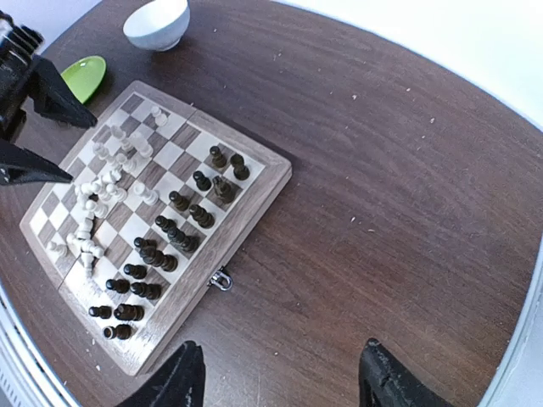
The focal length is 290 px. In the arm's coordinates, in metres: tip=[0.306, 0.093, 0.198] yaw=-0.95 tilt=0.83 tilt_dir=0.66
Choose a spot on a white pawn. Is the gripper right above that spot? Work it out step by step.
White pawn: at (149, 195)
Spot straight below the gripper: (288, 333)
Offset right in the image ≈ -0.150 m
Offset up in the image ≈ 0.141 m
Image right, in the arm's axes = (cos(yaw), sin(yaw)) = (cos(-0.95), sin(-0.95)) = (0.582, -0.813)
Image up, in the arm's axes = (-sin(yaw), cos(yaw)) = (0.813, 0.582)
Move = offset right × image right + offset up × image up = -0.150 × (0.582, -0.813) + 0.141 × (0.813, 0.582) = (0.027, 0.204) m
Goal = tip + move = (0.306, 0.093) + (0.027, 0.204) = (0.333, 0.297) m
Length of the move = √(0.027² + 0.204²) = 0.206 m
Lined up (within 0.02 m)? 0.206 ≥ 0.02, so no
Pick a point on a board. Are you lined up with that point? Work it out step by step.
Board: at (181, 143)
Spot straight below the gripper: (288, 333)
Offset right in the image ≈ -0.119 m
Offset up in the image ≈ 0.207 m
Image right, in the arm's axes = (cos(yaw), sin(yaw)) = (cos(-0.95), sin(-0.95)) = (0.582, -0.813)
Image up, in the arm's axes = (-sin(yaw), cos(yaw)) = (0.813, 0.582)
Move = offset right × image right + offset up × image up = -0.119 × (0.582, -0.813) + 0.207 × (0.813, 0.582) = (0.099, 0.217) m
Goal = tip + move = (0.306, 0.093) + (0.099, 0.217) = (0.405, 0.310) m
Length of the move = √(0.099² + 0.217²) = 0.239 m
Lined up (within 0.02 m)? 0.239 ≥ 0.02, so no
